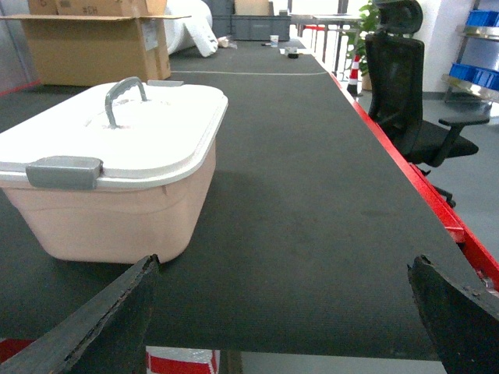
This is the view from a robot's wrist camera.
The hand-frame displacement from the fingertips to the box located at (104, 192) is 16.4 cm to the left, 8.7 cm down and 19.7 cm forward.
